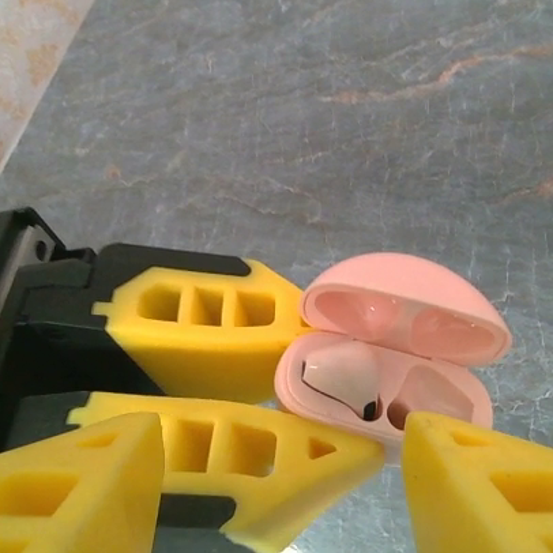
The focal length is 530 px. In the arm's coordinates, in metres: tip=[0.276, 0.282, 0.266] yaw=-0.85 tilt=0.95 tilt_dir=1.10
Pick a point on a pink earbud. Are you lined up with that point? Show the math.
Pink earbud: pixel (339, 372)
Spot straight below the gripper: (334, 439)
Gap right in the image ≈ 0.002 m
Gap up in the image ≈ 0.014 m
Image right, in the arm's axes = (cos(yaw), sin(yaw)) = (cos(-0.85), sin(-0.85)) = (0.660, -0.751)
Image up, in the arm's axes = (-sin(yaw), cos(yaw)) = (0.751, 0.660)
Move = gap right × image right + gap up × image up = 0.002 × (0.660, -0.751) + 0.014 × (0.751, 0.660) = (0.012, 0.008) m
New position = tip + move = (0.276, 0.282) + (0.012, 0.008) = (0.288, 0.290) m
Length of the move = √(0.012² + 0.008²) = 0.014 m
Lined up (within 0.02 m)? 0.014 < 0.02, so yes
